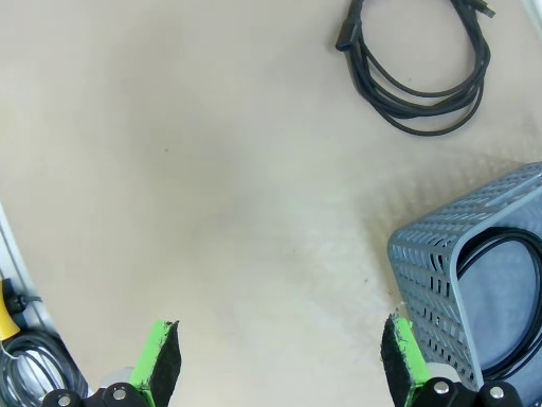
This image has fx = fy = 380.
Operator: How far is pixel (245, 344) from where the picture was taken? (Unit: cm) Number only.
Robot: 31.7
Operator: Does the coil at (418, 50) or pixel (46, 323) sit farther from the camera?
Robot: pixel (46, 323)
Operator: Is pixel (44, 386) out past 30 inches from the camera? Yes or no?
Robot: no
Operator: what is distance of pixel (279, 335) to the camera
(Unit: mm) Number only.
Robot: 320
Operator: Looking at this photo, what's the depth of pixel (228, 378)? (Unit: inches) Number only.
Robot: 12.5
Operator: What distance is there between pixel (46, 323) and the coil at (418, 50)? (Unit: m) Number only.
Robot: 0.548
